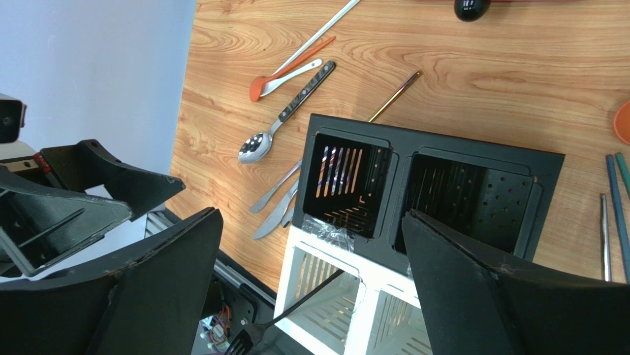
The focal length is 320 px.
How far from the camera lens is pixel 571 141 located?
27.6cm

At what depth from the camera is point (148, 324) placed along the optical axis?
8.6 centimetres

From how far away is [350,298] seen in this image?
1.231ft

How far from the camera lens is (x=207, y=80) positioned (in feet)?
2.008

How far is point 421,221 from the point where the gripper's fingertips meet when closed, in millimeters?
51

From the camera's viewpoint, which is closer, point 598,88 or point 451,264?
point 451,264

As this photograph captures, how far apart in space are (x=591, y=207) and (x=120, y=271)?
346mm

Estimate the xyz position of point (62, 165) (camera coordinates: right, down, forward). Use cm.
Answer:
(-24.4, -1.1, 30.8)

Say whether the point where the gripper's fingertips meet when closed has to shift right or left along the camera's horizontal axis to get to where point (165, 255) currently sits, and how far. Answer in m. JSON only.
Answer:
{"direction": "left", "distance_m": 0.043}

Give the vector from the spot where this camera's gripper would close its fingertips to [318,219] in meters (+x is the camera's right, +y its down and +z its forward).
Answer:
(0.008, 0.021, 0.136)

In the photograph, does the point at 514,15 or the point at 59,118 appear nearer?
the point at 514,15

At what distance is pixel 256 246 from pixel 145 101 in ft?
1.343

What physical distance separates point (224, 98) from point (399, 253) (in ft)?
1.493

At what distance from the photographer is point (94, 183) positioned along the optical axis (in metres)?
0.328

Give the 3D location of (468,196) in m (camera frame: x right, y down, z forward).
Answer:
(0.157, 0.020, 0.313)

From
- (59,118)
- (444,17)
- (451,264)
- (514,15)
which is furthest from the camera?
(59,118)

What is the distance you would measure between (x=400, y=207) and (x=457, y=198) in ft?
0.371

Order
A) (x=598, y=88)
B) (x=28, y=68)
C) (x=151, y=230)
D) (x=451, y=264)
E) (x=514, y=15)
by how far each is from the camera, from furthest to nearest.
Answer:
(x=151, y=230) > (x=28, y=68) > (x=514, y=15) > (x=598, y=88) > (x=451, y=264)

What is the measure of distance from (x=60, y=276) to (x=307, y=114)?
409 millimetres

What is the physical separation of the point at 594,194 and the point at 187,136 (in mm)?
641

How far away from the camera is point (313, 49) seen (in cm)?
44.9

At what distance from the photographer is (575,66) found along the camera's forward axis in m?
0.274

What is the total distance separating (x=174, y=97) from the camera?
2.316ft

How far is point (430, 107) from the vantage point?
0.352 meters

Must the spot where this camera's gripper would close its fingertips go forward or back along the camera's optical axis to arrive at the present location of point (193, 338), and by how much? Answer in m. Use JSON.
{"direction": "back", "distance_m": 0.032}

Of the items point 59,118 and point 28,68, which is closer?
point 28,68

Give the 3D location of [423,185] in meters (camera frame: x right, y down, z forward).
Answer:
(0.093, 0.008, 0.263)
